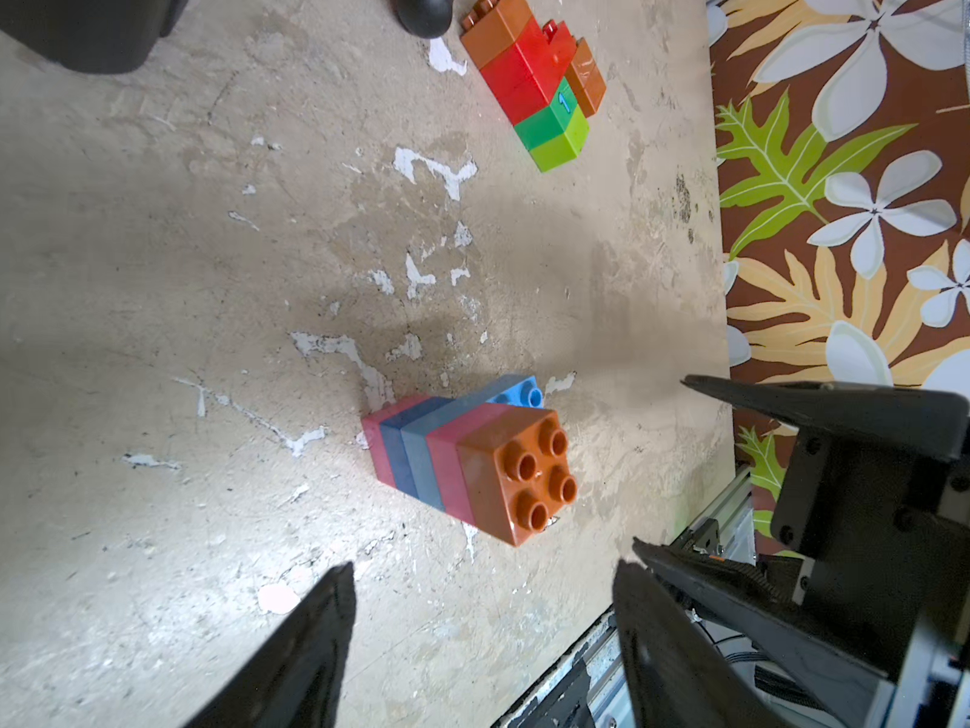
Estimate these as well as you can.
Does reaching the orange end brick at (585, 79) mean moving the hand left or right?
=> right
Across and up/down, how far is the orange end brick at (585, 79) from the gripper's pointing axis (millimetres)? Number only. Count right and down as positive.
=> 69, -122
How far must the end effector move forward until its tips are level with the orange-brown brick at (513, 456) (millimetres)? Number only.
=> 38
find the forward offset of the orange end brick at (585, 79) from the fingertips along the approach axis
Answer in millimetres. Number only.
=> 284
